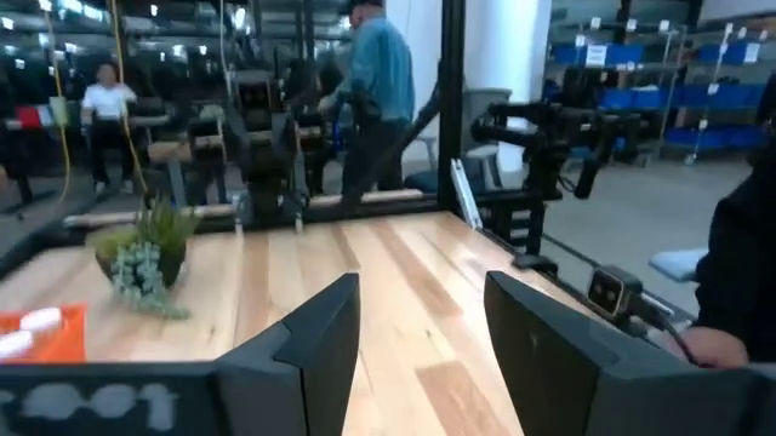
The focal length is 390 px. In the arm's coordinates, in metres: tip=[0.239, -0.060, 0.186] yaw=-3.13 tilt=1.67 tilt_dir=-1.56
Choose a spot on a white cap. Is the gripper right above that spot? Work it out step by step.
White cap: at (20, 344)
Going straight down, the gripper lands: below the image
Error right in the image: about -0.300 m
Error up in the image: about 0.165 m
Image right, in the arm's axes = (cos(yaw), sin(yaw)) = (cos(-3.13), sin(-3.13)) = (-1.000, -0.012)
Image up, in the arm's axes = (-sin(yaw), cos(yaw)) = (0.012, -1.000)
Move = error right * image right + error up * image up = -0.300 * (-1.000, -0.012) + 0.165 * (0.012, -1.000) = (0.302, -0.161) m
Goal = tip + move = (0.239, -0.060) + (0.302, -0.161) = (0.541, -0.221) m
Length of the move = sqrt(0.302^2 + (-0.161)^2) = 0.342 m
Lined up (within 0.02 m)? 0.342 >= 0.02, so no
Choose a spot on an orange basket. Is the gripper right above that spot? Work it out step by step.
Orange basket: at (61, 349)
Going straight down, the gripper lands: below the image
Error right in the image: about -0.292 m
Error up in the image: about 0.188 m
Image right, in the arm's axes = (cos(yaw), sin(yaw)) = (cos(-3.13), sin(-3.13)) = (-1.000, -0.012)
Image up, in the arm's axes = (-sin(yaw), cos(yaw)) = (0.012, -1.000)
Move = error right * image right + error up * image up = -0.292 * (-1.000, -0.012) + 0.188 * (0.012, -1.000) = (0.294, -0.184) m
Goal = tip + move = (0.239, -0.060) + (0.294, -0.184) = (0.533, -0.244) m
Length of the move = sqrt(0.294^2 + (-0.184)^2) = 0.347 m
Lined up (within 0.02 m)? 0.347 >= 0.02, so no
